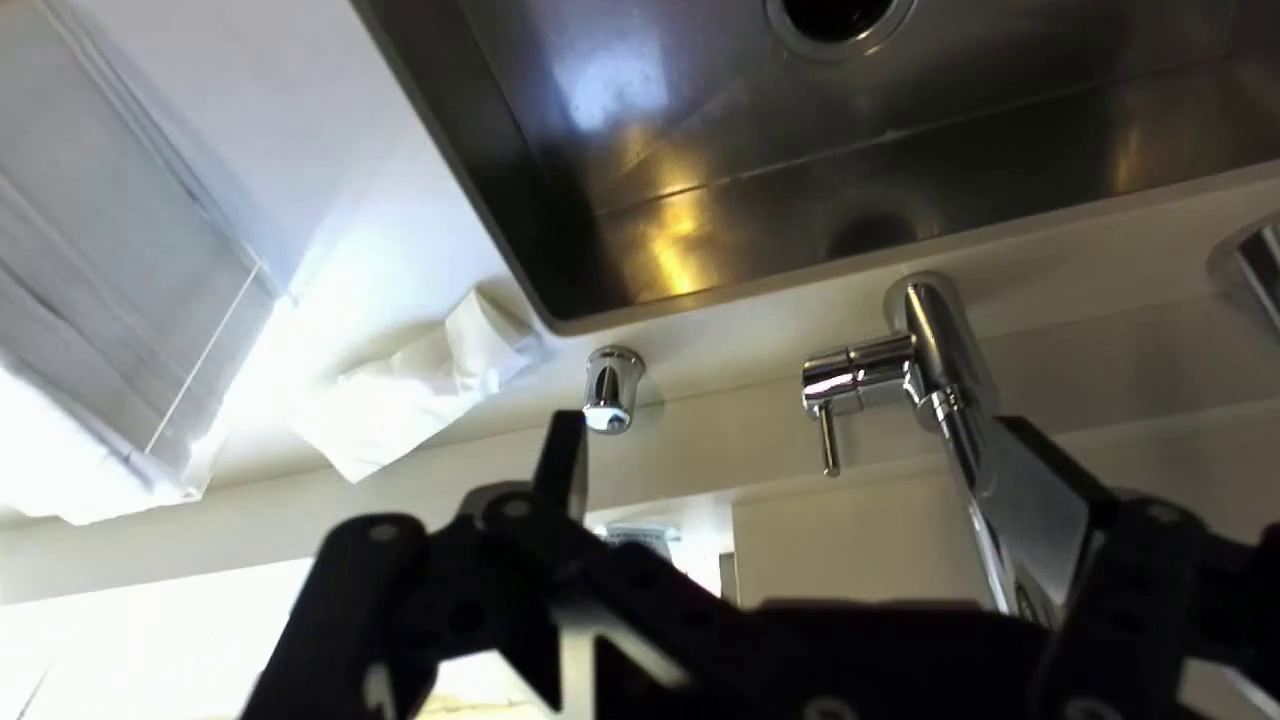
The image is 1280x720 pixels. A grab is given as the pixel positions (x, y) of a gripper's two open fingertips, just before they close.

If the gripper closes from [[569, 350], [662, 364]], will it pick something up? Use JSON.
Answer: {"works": false, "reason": "misses"}

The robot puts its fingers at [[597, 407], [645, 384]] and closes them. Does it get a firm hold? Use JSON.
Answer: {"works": true}

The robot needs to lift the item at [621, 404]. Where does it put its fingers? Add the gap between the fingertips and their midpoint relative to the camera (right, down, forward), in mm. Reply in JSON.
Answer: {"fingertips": [[575, 385], [648, 388]], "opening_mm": 60, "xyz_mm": [-28, 19, 598]}

